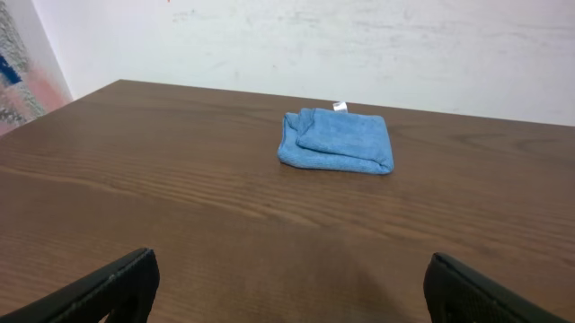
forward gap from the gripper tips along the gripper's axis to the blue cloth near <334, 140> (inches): 13
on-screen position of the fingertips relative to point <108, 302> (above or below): above
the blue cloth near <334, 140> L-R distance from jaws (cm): 6 right
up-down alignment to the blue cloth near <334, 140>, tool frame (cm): 8 down
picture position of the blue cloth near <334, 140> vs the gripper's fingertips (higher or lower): higher
